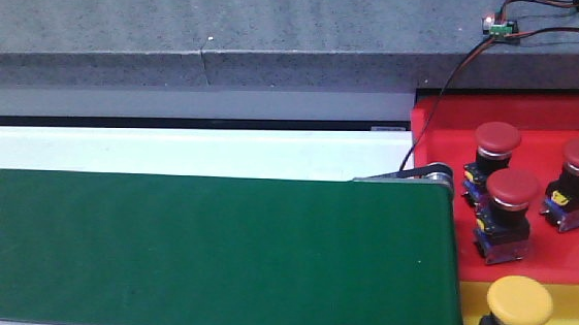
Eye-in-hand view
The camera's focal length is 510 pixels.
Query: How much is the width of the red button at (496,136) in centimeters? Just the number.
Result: 4
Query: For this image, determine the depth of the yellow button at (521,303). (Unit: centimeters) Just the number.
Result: 30
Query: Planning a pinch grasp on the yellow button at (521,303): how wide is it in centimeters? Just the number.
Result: 4
